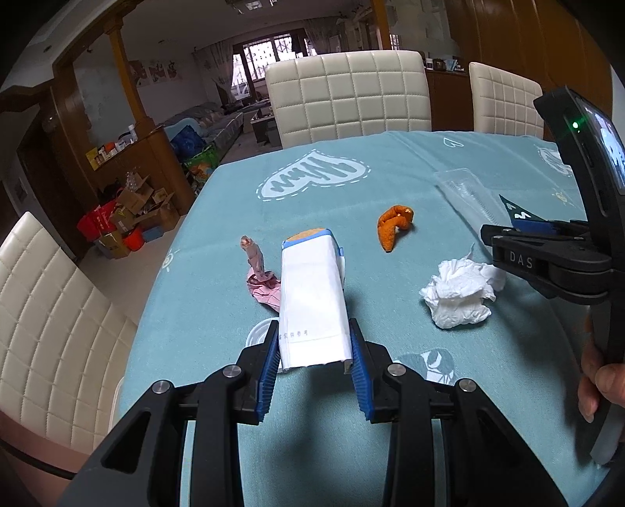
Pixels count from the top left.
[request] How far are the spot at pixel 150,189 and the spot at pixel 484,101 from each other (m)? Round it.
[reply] I get 2.34 m.
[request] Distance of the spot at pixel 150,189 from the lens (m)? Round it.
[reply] 1.72 m, roughly.
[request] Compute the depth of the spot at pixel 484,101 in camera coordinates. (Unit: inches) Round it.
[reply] It's roughly 18 in from the lens.
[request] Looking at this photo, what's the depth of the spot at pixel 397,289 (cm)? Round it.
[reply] 18 cm.
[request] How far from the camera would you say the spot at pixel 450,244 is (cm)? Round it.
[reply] That's 20 cm.
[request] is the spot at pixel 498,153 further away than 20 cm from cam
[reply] Yes
